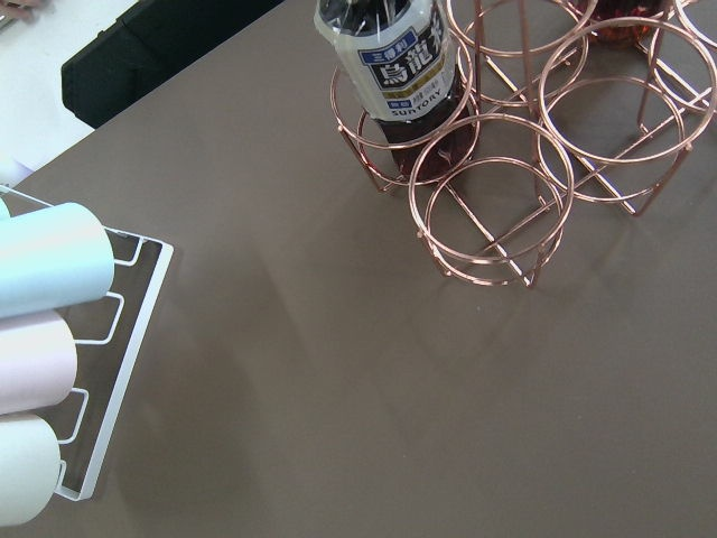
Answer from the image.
the spot at (518,150) camera range ... 40.0 cm
the spot at (579,91) distance from viewpoint ... 39.7 cm
camera range to the spot at (366,241) ... 41.7 cm
closer one (the spot at (35,497), the spot at (72,404)) ... the spot at (35,497)
the spot at (111,418) observed depth ... 43.9 cm
the spot at (306,81) distance from viewpoint ... 46.8 cm
estimated 3D distance, the spot at (72,404) to the spot at (579,91) ... 48.8 cm
